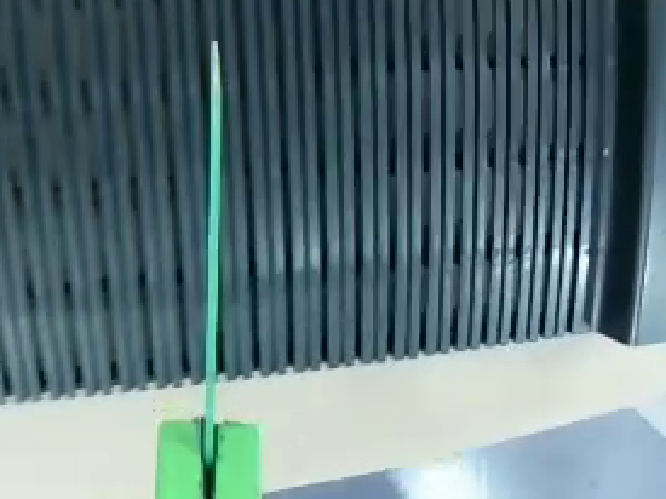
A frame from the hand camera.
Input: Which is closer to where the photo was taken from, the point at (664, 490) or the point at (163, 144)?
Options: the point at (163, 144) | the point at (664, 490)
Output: the point at (163, 144)
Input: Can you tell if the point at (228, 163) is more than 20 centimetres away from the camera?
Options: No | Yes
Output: Yes
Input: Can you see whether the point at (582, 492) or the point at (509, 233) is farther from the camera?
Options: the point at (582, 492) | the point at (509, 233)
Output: the point at (582, 492)
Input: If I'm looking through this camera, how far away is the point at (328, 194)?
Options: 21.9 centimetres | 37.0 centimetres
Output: 37.0 centimetres
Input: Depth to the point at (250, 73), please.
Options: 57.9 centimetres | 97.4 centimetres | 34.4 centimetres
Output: 34.4 centimetres
